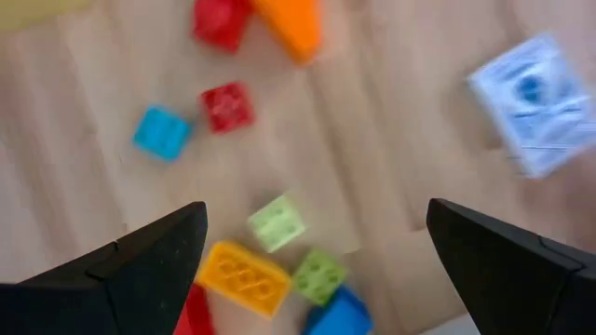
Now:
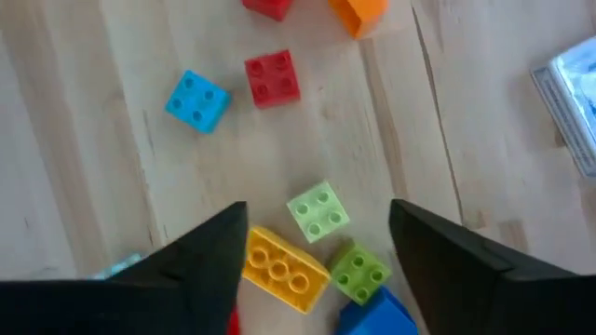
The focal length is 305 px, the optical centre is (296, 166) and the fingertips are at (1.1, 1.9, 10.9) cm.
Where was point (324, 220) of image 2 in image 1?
[282, 231]
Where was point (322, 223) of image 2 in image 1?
[280, 234]
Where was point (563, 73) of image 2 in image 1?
[484, 85]
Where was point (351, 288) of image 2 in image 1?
[311, 292]
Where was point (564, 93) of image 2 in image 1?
[488, 103]
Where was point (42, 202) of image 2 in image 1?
[26, 234]
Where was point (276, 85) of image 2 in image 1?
[231, 112]
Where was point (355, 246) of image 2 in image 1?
[313, 252]
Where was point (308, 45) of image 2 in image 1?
[260, 74]
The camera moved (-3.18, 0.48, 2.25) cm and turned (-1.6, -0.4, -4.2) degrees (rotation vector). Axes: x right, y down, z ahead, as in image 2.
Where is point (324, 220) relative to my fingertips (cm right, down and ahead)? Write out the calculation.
In image 1: (282, 231)
Lens distortion: small
With the camera's turn undone = (282, 231) rotated by (1.6, 0.4, 4.2) degrees = (280, 221)
Parallax in x = 280 - 324 = -44 px
Pixels from centre = 280 - 296 = -16 px
Depth = (focal length * move right - pixels from centre * move ahead) / parallax = (305 * (-3.18) - (-16) * 2.25) / (-44) = (-969.9 - (-36)) / (-44) = -933.9 / (-44) = 21.2 cm
Right of the camera = (x - centre x) * depth / focal length = (324 - 296) * 21.2 / 305 = 1.9 cm
Down from the camera = (y - centre y) * depth / focal length = (220 - 166) * 21.2 / 305 = 3.8 cm
From the fingertips = (right, down, depth) - fingertips = (1.9, 3.8, 21.2) - (1.1, 1.9, 10.9) = (0.8, 1.9, 10.3) cm
Is that point where the fingertips would close? no
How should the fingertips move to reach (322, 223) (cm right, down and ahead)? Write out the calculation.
In image 1: (280, 234)
Lens distortion: small
With the camera's turn undone = (280, 234) rotated by (1.6, 0.4, 4.2) degrees = (278, 224)
Parallax in x = 278 - 322 = -44 px
Pixels from centre = 278 - 296 = -18 px
Depth = (focal length * move right - pixels from centre * move ahead) / parallax = (305 * (-3.18) - (-18) * 2.25) / (-44) = (-969.9 - (-40.5)) / (-44) = -929.4 / (-44) = 21.1 cm
Right of the camera = (x - centre x) * depth / focal length = (322 - 296) * 21.1 / 305 = 1.8 cm
Down from the camera = (y - centre y) * depth / focal length = (223 - 166) * 21.1 / 305 = 3.9 cm
From the fingertips = (right, down, depth) - fingertips = (1.8, 3.9, 21.1) - (1.1, 1.9, 10.9) = (0.7, 2.0, 10.2) cm
Is that point where the fingertips would close? no
